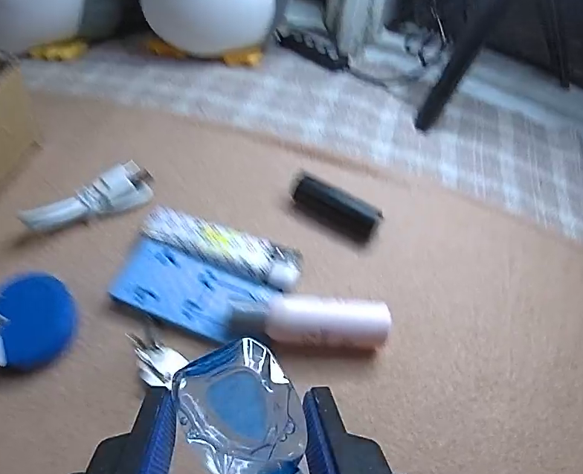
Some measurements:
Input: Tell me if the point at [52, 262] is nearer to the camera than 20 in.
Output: Yes.
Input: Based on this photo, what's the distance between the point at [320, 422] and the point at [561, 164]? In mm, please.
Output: 335 mm.
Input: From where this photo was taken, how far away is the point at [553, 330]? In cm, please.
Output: 23 cm.
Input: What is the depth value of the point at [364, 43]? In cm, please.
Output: 40 cm.
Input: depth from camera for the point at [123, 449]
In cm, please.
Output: 8 cm.
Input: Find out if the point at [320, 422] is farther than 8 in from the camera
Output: No.
